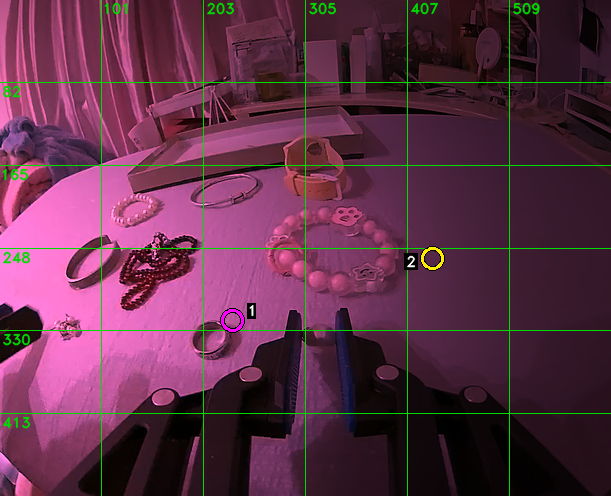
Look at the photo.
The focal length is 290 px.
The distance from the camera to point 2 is 17.0 centimeters.
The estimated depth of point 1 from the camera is 15.1 centimeters.
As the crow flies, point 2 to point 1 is 12.6 centimeters.
